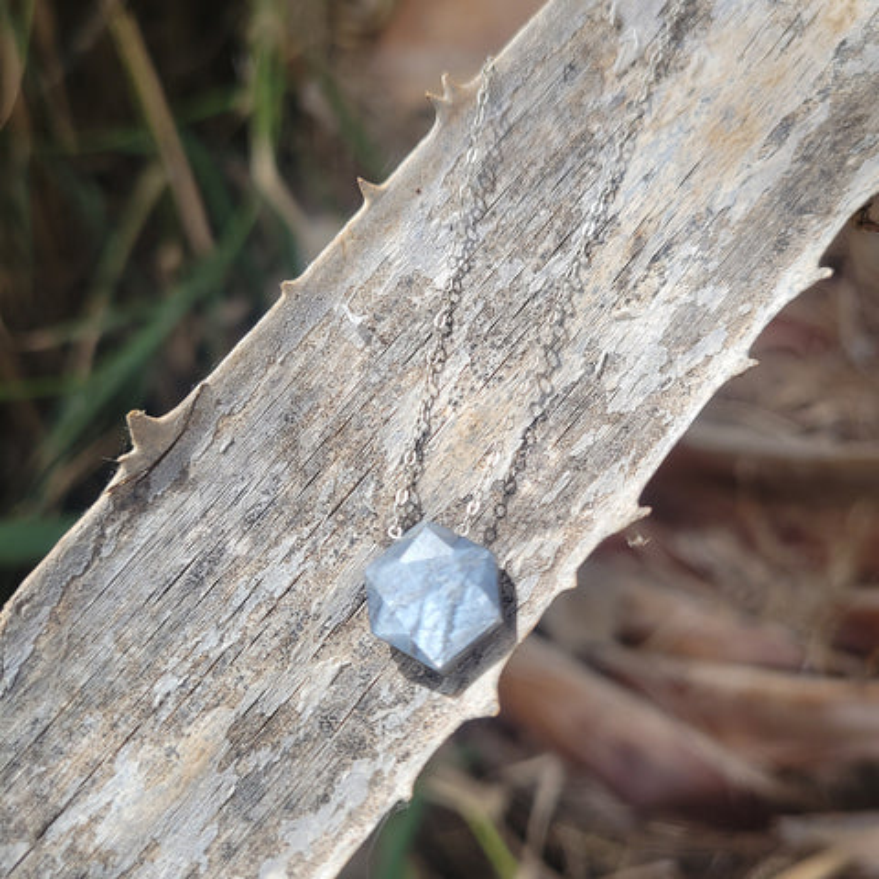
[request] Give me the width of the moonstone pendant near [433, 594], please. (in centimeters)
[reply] 1.3 centimetres
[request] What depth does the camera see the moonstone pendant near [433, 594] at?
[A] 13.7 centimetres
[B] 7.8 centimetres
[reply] [A] 13.7 centimetres
